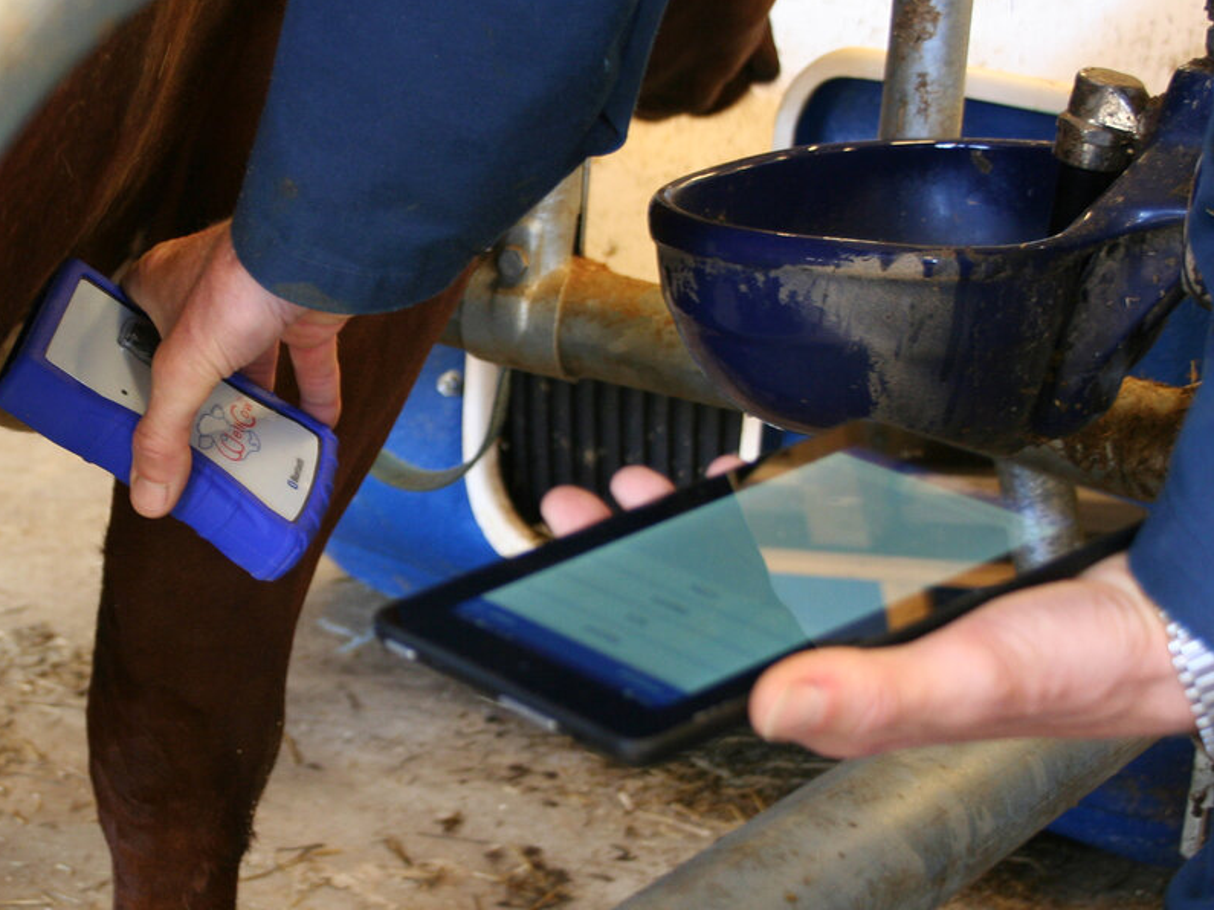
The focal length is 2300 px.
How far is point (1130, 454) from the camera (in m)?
1.231
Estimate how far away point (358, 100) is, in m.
0.907
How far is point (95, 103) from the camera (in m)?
0.948
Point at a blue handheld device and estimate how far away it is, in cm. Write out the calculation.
Position in the image: (228, 432)
Edge pixels: (26, 322), (319, 524)
Span in pixels = √((319 - 26)² + (524 - 322)²) = 356 px
Physical span ≈ 16.3 cm
Depth = focal length × physical span / span in pixels = 2300 × 16.3 / 356 = 105.3 cm
